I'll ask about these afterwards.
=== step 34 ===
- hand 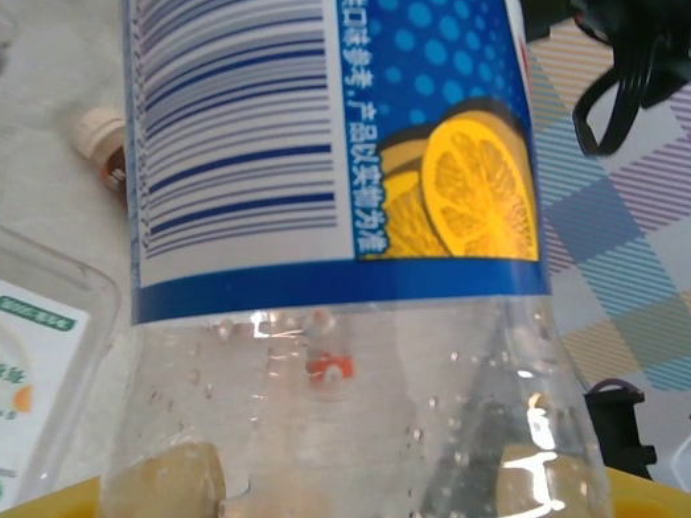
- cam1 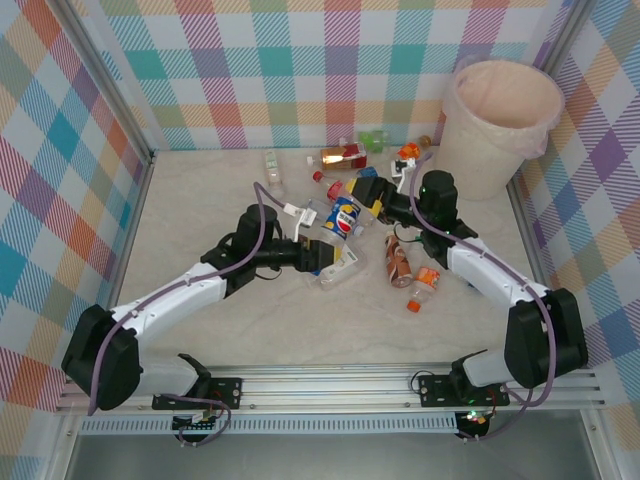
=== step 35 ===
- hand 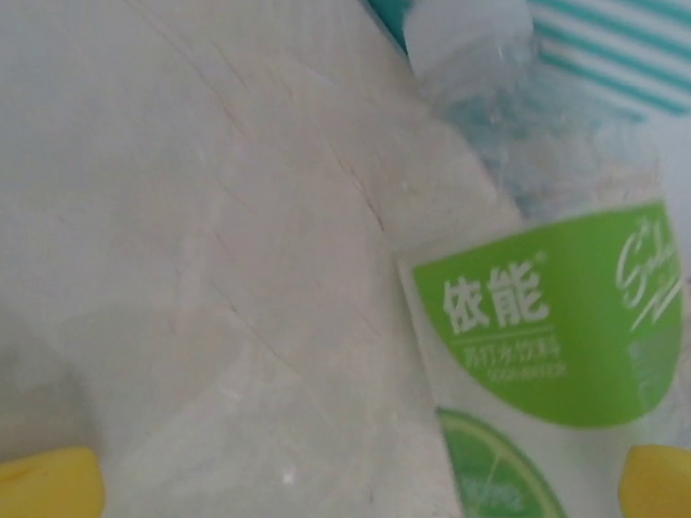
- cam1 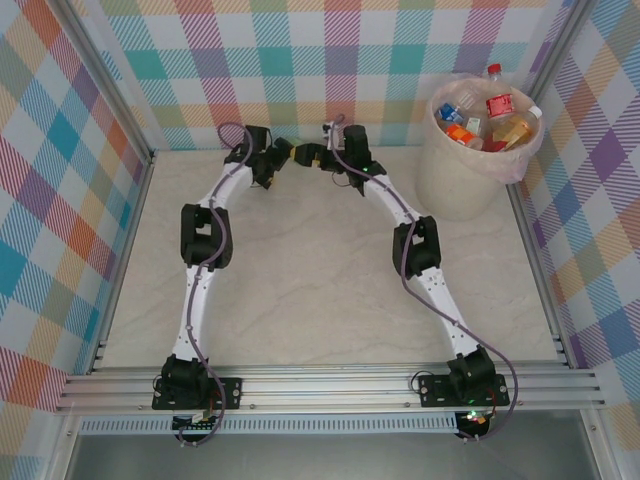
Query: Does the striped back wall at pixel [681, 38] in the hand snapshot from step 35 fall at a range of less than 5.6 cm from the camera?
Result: no
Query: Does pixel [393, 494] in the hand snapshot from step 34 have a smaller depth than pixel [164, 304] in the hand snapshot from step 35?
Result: yes
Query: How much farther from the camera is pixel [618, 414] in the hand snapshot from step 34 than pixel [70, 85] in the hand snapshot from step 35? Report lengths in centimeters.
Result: 29 cm
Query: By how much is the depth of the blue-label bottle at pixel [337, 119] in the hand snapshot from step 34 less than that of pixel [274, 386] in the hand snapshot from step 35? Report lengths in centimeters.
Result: 6 cm
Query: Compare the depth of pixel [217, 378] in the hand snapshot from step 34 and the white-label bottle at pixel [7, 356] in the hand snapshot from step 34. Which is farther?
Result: the white-label bottle at pixel [7, 356] in the hand snapshot from step 34
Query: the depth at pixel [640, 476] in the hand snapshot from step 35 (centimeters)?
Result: roughly 9 cm
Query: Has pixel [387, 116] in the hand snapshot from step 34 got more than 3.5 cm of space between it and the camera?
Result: yes
